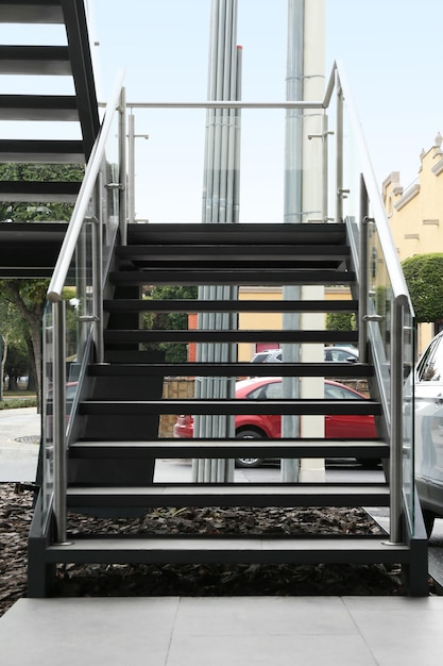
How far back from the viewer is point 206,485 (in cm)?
554

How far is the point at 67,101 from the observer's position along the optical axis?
714 centimetres

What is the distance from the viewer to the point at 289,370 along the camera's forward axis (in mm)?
6055

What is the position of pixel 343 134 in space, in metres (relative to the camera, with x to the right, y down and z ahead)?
(0.99, -1.61, 8.18)

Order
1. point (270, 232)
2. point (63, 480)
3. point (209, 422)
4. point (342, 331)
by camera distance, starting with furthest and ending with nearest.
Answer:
1. point (209, 422)
2. point (270, 232)
3. point (342, 331)
4. point (63, 480)

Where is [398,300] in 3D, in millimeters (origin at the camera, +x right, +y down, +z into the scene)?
(902, -165, 5125)

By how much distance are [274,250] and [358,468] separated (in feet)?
23.6

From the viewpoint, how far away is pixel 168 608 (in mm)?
4676

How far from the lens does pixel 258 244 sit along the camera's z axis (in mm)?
7816

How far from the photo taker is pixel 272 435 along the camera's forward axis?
13.4 m

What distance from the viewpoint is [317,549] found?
496cm

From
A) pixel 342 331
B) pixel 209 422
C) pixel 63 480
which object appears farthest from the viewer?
pixel 209 422

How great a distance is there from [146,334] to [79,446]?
1141 millimetres

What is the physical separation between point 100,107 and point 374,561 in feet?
14.9

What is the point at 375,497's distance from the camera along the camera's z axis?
527 centimetres

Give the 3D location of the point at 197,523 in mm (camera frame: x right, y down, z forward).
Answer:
(-179, 1399, 7395)

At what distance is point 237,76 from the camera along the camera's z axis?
966 cm

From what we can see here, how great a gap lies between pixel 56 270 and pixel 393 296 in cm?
175

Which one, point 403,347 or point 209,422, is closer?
point 403,347

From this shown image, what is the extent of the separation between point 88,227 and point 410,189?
118 feet

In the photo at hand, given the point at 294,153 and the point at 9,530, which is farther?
the point at 294,153

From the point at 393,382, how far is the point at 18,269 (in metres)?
6.03

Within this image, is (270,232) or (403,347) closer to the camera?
(403,347)
